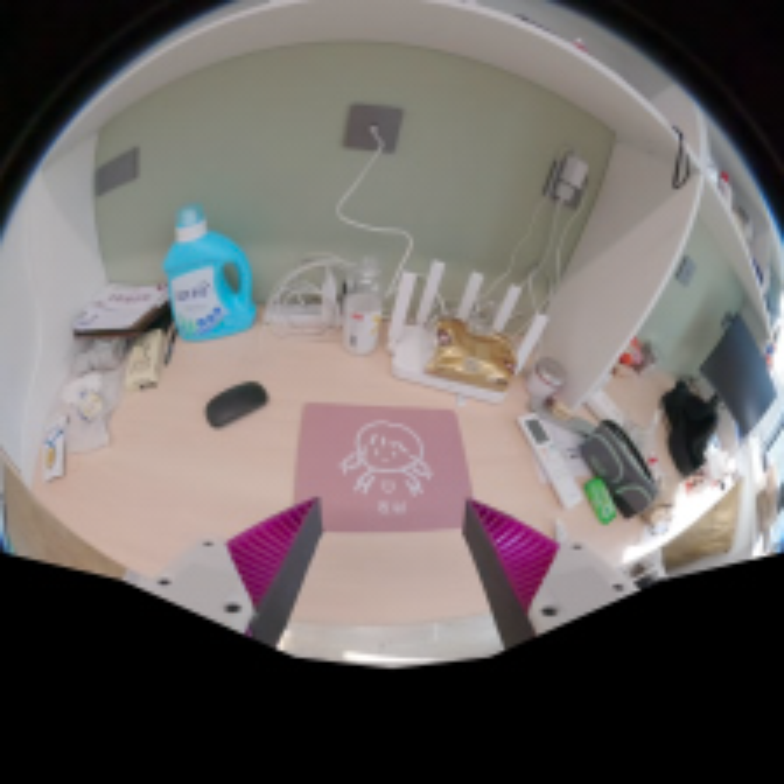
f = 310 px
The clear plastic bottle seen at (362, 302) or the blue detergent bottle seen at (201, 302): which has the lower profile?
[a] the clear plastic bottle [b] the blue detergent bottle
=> [a]
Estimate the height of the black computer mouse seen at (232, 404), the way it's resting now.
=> 2.1 cm
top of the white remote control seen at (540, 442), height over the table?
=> 2.2 cm
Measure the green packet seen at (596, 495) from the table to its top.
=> 2.5 cm
